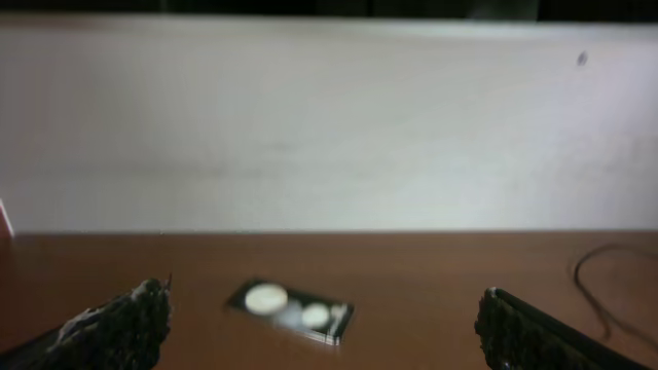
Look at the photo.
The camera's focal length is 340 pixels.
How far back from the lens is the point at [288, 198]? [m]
0.646 meters
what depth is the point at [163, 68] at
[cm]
54.6 centimeters
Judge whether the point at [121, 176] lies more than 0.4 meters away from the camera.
yes
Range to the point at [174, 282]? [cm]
50.0 centimeters
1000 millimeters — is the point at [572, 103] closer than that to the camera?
yes
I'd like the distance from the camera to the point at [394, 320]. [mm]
433 millimeters
